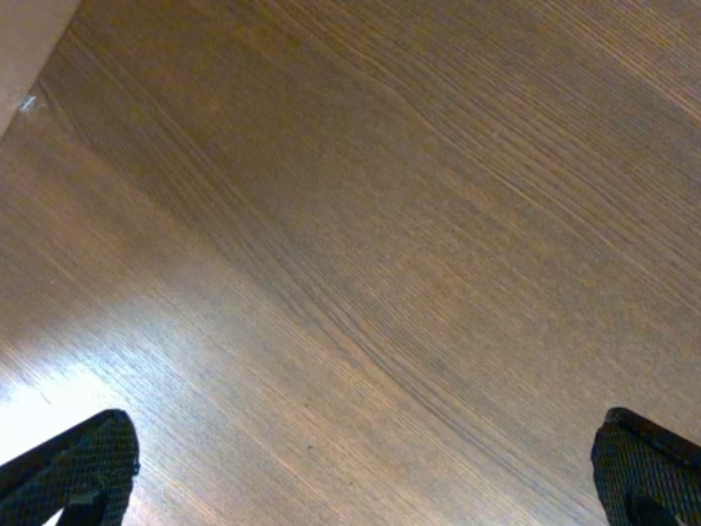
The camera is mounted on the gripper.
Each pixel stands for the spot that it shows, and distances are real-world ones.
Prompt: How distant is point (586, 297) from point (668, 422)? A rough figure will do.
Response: Looks like 10 centimeters.

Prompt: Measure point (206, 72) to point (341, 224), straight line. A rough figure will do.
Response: Roughly 16 centimeters in a straight line.

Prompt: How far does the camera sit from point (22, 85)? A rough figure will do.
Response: I'd say 41 centimeters.

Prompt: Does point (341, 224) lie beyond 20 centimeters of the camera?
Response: Yep.

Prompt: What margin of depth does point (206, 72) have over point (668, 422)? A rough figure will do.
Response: Close to 7 centimeters.

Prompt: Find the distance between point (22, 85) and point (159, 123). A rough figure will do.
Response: My estimate is 13 centimeters.

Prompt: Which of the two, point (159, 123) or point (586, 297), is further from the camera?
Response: Point (159, 123) is more distant.

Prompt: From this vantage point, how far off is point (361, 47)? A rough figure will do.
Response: It's about 35 centimeters away.

